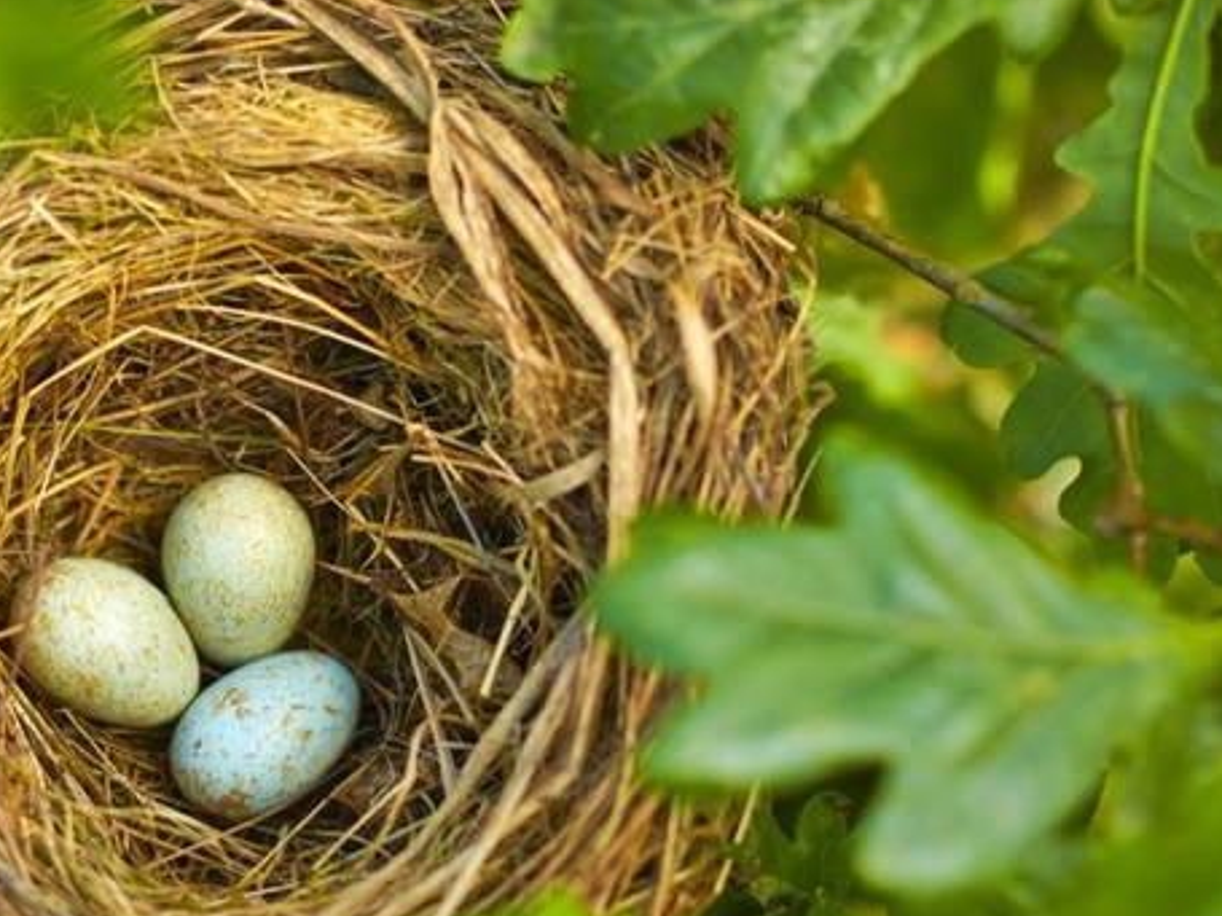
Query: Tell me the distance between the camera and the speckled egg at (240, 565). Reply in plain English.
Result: Approximately 41.8 centimeters.
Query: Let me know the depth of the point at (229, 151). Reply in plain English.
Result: That's 37.2 centimeters.
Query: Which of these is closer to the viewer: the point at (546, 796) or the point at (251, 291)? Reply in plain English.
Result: Looks like the point at (546, 796).
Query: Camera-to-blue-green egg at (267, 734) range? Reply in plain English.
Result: The camera is 41.0 centimeters from the blue-green egg at (267, 734).
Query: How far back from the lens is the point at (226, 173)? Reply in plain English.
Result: Around 37.7 centimeters.
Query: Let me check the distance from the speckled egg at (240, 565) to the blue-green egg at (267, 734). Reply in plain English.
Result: Estimated: 2.6 centimeters.
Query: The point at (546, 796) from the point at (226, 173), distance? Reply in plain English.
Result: Close to 9.7 centimeters.
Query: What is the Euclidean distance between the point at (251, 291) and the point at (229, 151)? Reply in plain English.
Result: About 3.7 centimeters, straight-line.
